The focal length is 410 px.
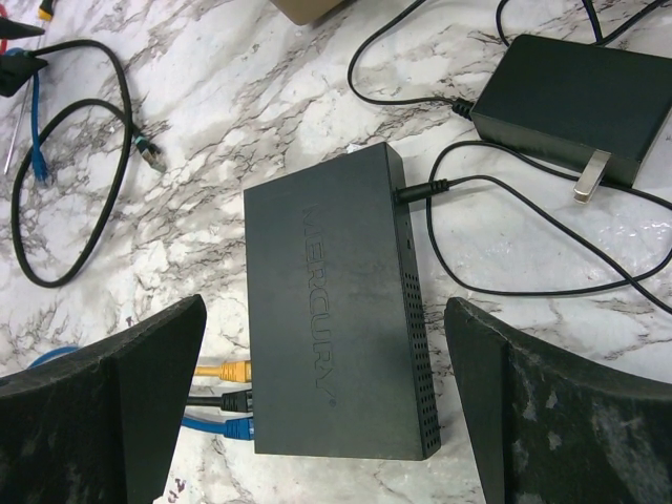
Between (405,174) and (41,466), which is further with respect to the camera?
(405,174)

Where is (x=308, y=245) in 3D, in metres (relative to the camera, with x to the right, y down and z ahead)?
(-0.018, -0.006, 0.233)

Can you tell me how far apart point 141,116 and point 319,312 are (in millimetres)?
287

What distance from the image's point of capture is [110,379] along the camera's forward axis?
3.50 inches

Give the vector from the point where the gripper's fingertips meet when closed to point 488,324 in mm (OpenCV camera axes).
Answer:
(46, -1, -38)

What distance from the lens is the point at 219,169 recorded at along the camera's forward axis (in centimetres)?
31.7

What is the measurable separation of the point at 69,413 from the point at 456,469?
7.08 inches

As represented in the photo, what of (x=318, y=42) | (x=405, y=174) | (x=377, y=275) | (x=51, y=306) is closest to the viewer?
(x=377, y=275)

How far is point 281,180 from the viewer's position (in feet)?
0.823

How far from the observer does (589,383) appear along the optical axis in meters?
0.070

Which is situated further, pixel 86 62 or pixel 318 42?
pixel 86 62

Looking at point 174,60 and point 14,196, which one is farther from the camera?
point 14,196

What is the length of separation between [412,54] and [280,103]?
3.91 inches

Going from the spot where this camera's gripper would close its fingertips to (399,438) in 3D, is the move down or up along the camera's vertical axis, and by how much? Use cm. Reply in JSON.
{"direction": "down", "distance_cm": 6.5}

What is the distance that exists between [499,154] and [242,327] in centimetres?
19.3

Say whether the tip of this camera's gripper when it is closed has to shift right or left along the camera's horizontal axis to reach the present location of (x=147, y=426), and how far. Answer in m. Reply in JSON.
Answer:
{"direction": "left", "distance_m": 0.044}

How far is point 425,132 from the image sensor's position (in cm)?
23.6

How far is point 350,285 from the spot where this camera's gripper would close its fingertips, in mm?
68

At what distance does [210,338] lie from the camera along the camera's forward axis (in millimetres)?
294

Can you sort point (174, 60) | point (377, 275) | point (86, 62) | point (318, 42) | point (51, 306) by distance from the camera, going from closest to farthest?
point (377, 275), point (318, 42), point (174, 60), point (51, 306), point (86, 62)

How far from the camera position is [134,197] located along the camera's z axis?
367 millimetres

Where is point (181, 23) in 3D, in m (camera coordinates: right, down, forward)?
(-0.146, -0.214, 0.376)

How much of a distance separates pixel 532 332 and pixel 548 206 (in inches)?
2.40

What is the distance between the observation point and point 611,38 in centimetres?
18.2

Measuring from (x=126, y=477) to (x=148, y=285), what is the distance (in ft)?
0.876

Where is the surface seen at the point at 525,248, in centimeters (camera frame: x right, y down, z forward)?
(9.1, -0.3, 19.9)

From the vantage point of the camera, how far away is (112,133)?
1.323ft
